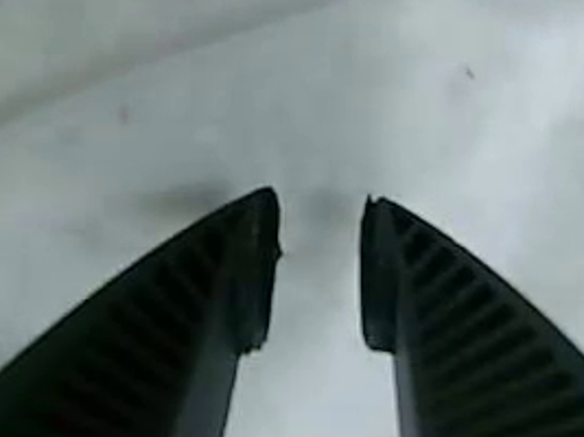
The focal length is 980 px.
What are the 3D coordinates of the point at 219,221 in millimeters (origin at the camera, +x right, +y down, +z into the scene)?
(-9, 0, 122)

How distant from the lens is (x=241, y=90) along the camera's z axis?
0.126m

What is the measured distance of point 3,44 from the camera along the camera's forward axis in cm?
12.3

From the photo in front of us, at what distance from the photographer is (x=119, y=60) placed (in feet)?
0.408

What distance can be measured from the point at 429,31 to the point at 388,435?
0.058 m

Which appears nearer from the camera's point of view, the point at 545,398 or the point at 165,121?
the point at 545,398

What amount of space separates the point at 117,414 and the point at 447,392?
0.032 metres

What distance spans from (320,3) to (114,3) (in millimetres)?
26

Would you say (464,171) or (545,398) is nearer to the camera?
(545,398)

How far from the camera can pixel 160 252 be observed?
0.384 feet

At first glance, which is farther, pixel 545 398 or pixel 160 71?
pixel 160 71

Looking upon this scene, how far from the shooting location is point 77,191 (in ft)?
0.425

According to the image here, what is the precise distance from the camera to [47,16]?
0.401ft

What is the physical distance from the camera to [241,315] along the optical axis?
119 mm

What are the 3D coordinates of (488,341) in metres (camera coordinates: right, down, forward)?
(0.021, 0.013, 0.104)

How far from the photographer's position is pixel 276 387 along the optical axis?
0.140 metres

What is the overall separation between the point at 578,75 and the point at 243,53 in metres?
0.044

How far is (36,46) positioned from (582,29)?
0.070 metres

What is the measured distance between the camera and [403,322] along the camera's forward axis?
0.109 meters

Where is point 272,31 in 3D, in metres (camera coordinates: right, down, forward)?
(-0.003, -0.024, 0.124)
